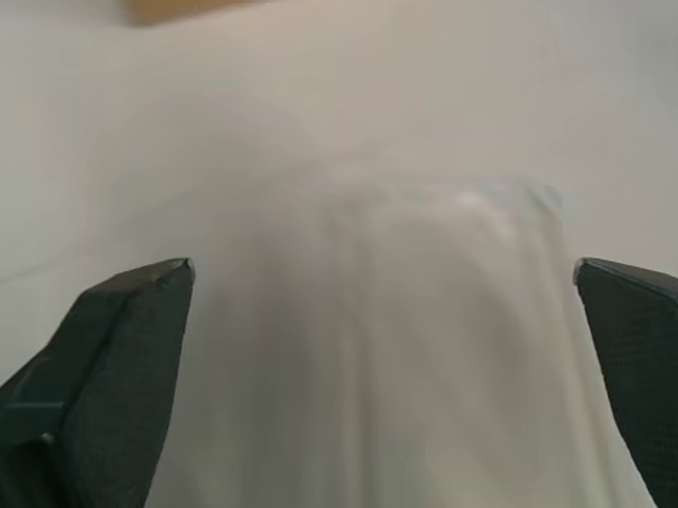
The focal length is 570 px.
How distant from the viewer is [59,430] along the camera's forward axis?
0.057 meters

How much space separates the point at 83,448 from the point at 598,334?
7.8 cm

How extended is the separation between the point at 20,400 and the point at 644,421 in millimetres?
79

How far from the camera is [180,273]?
0.308 feet

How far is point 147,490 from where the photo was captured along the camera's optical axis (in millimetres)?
75

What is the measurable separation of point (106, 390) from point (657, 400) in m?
0.071

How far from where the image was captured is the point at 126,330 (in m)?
0.071

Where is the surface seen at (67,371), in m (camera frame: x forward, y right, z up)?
(0.063, -0.031, -0.013)

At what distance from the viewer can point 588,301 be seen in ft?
0.318

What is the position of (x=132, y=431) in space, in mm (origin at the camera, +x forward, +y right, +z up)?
(71, -26, -23)

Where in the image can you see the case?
(407, 381)

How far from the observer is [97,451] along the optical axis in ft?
0.207

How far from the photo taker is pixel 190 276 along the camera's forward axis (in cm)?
9.8

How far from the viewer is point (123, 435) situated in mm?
69
